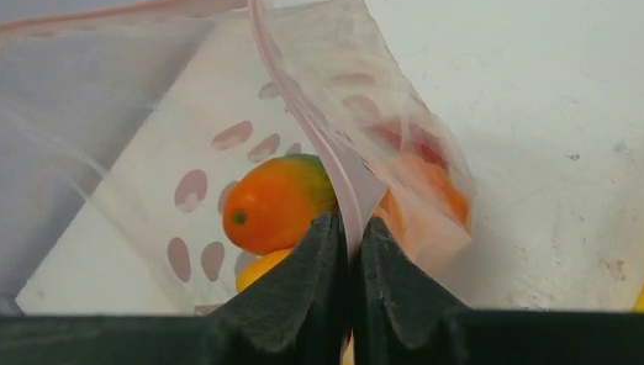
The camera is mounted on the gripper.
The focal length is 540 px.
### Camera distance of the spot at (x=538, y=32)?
Approximately 48.6 cm

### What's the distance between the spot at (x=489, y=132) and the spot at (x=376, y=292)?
Approximately 41.5 cm

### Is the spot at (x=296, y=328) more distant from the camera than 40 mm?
Yes

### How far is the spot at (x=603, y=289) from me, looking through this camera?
Approximately 38.9 cm

